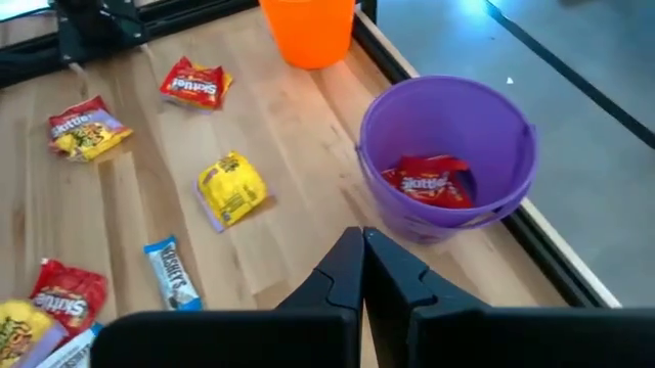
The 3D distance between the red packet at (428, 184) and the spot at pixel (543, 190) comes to 120.9 cm.
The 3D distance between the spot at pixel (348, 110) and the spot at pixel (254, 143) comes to 13.4 cm.
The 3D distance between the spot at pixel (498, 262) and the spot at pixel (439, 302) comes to 32.5 cm.
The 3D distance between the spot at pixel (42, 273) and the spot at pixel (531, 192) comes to 146.2 cm.
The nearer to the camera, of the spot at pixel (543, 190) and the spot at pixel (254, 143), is the spot at pixel (254, 143).
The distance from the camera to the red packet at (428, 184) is 35.8 cm.
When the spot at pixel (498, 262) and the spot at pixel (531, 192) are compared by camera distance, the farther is the spot at pixel (531, 192).
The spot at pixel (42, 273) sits 34.3 cm from the camera.
